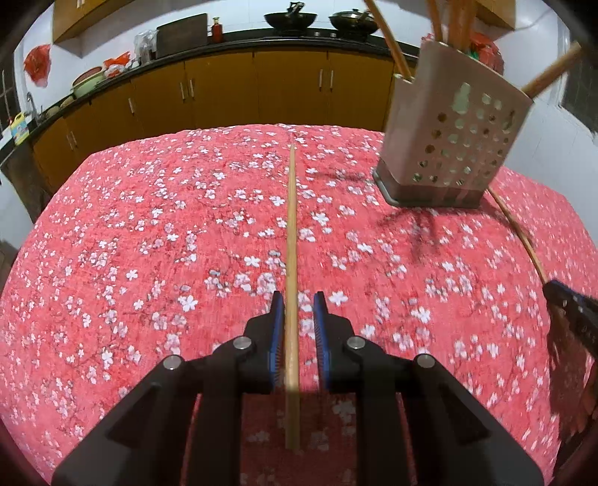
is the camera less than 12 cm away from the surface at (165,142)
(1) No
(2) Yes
(1)
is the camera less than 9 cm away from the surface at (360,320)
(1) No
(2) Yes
(1)
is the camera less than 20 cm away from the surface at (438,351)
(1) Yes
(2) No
(1)
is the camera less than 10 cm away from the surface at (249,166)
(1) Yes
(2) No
(2)
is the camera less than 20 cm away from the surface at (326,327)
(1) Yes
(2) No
(1)
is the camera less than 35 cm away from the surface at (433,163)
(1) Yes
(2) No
(1)
